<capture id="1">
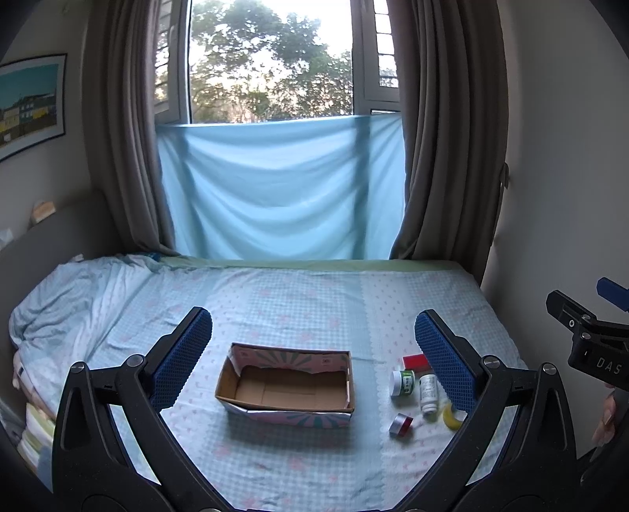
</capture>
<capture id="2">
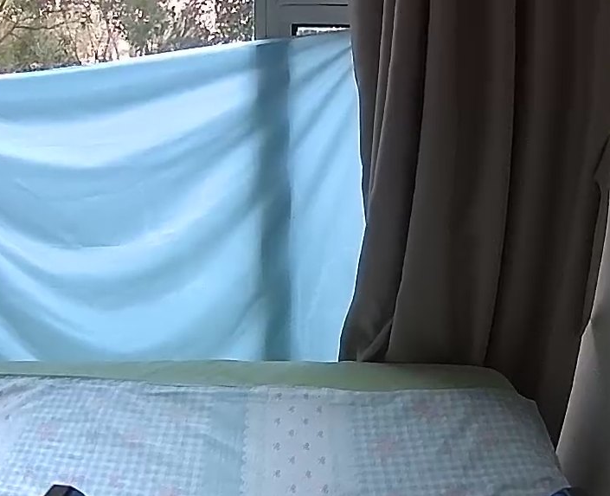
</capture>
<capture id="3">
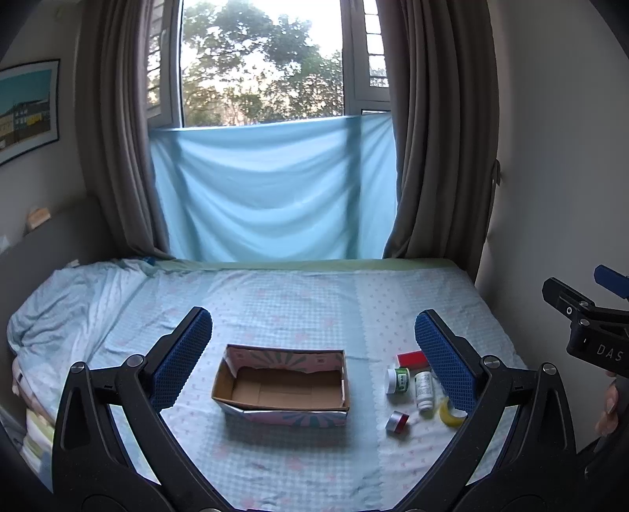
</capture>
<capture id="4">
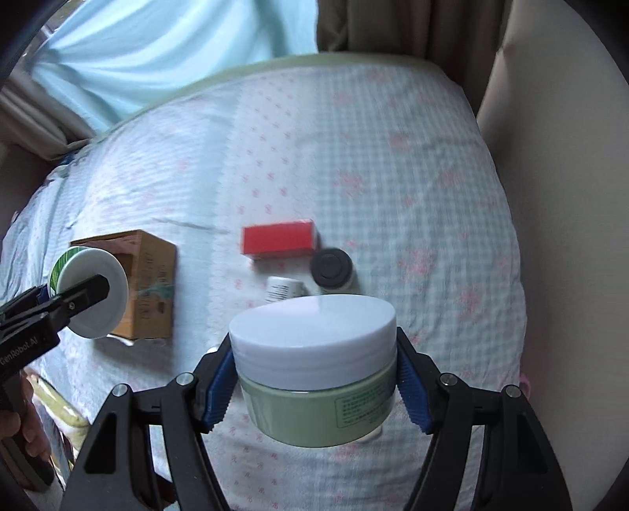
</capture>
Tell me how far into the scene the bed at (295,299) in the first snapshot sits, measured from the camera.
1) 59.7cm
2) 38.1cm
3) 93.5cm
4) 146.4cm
3)
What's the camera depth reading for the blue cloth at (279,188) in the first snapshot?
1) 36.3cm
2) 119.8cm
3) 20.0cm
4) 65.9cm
2)
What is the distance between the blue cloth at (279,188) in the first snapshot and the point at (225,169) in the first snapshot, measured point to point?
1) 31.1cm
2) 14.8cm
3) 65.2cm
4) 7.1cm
1)
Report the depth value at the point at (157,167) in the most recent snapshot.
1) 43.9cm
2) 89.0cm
1)
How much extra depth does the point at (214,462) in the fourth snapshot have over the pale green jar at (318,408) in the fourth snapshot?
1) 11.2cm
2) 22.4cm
2)
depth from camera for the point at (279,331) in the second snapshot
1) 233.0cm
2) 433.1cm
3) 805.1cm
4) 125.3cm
4)
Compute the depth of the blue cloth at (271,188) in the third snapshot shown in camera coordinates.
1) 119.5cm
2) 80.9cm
1)
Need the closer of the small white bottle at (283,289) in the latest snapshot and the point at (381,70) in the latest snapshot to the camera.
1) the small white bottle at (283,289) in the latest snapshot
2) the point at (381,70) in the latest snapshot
1)
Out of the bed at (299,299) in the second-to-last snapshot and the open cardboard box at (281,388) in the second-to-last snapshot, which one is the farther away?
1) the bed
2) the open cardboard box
1)
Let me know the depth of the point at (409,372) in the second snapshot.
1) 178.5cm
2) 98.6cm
2)
